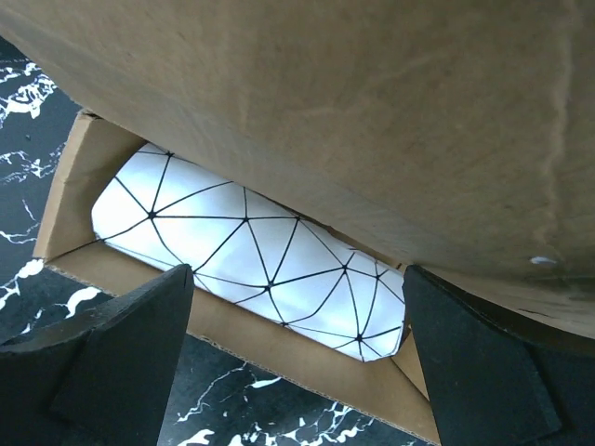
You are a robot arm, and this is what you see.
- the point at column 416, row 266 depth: 5.4 in
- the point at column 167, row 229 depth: 6.6 in
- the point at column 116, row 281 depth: 6.7 in
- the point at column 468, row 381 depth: 3.6 in
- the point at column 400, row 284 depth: 7.3 in
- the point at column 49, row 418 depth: 2.6 in
